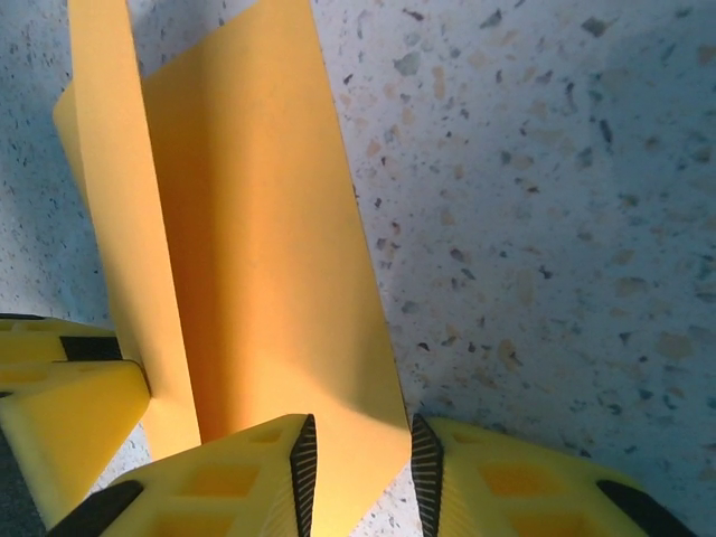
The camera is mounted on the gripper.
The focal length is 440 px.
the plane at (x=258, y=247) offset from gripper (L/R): Left: 25 mm.
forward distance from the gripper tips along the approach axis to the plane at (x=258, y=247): 28 mm.
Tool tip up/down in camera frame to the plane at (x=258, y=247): Up.
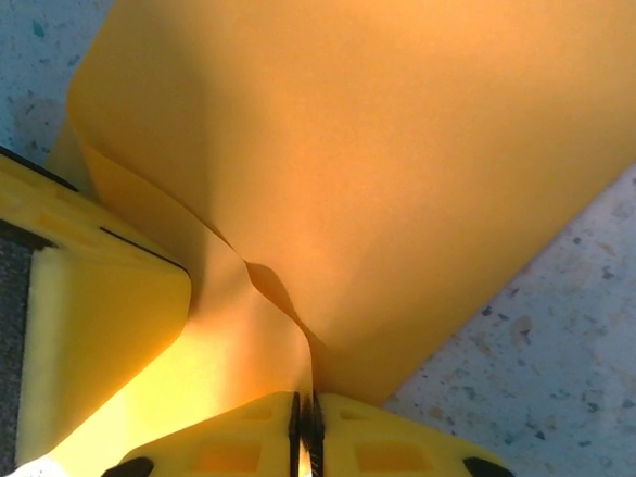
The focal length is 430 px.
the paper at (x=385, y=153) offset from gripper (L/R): Right: 14 mm.
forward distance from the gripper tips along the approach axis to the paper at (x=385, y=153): 11 mm.
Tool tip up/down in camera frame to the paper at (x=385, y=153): Up.
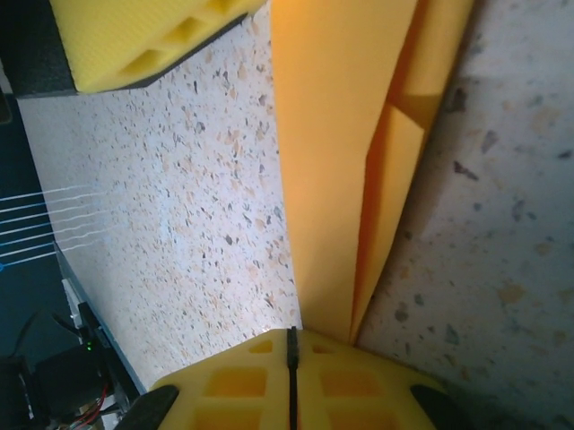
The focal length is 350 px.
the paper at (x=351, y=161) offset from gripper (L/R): Right: 10 mm.
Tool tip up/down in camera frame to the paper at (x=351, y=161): Up.
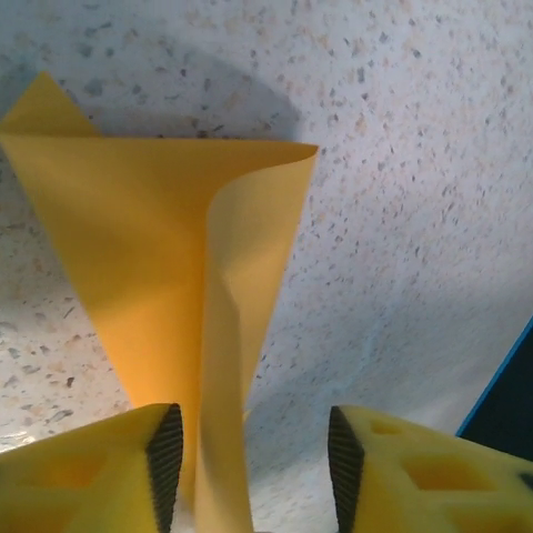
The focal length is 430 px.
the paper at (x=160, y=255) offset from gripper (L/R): Left: 25 mm.
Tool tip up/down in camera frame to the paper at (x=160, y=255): Up.
